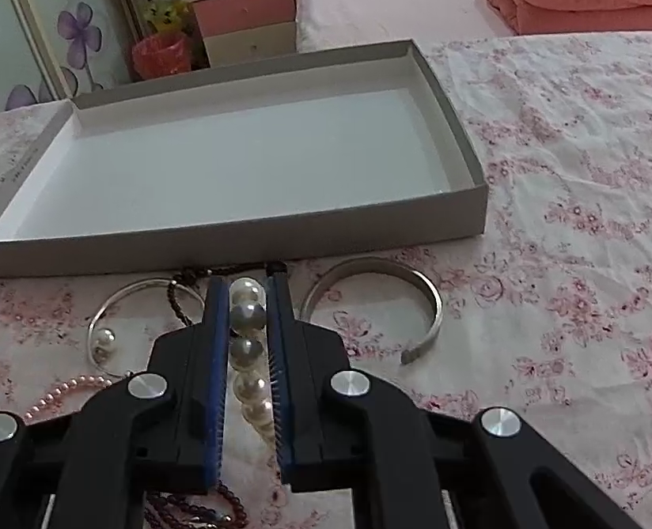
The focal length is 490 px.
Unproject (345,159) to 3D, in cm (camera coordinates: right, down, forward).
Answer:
(1.4, -7.1, 32.7)

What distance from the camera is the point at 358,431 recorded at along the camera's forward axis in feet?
0.243

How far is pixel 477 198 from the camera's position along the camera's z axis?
24.3 cm

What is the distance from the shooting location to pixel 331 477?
0.070m

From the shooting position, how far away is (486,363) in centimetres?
21.1

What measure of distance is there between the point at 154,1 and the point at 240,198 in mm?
2036

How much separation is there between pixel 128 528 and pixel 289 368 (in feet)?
0.135

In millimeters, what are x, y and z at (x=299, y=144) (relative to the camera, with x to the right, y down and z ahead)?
(-19, -87, 347)

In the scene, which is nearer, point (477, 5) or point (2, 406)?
point (2, 406)

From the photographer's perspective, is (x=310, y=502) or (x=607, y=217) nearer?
(x=310, y=502)

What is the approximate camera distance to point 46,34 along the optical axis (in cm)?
140.1

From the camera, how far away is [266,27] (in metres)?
1.867

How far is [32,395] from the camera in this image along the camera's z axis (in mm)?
220

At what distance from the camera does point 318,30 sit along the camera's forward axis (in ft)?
4.205

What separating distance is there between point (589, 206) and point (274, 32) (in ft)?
6.260

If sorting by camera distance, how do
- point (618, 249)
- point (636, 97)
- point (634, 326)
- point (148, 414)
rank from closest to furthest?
point (148, 414) → point (634, 326) → point (618, 249) → point (636, 97)

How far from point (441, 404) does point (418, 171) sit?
160 millimetres

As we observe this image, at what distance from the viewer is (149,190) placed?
33.2 centimetres

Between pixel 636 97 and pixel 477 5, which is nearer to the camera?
pixel 636 97

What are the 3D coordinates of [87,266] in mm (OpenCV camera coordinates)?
(-142, 5, 271)

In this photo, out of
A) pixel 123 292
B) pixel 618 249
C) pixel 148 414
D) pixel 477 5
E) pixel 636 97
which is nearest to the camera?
pixel 148 414

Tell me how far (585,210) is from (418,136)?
5.16 inches

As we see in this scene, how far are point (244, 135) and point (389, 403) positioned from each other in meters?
0.323
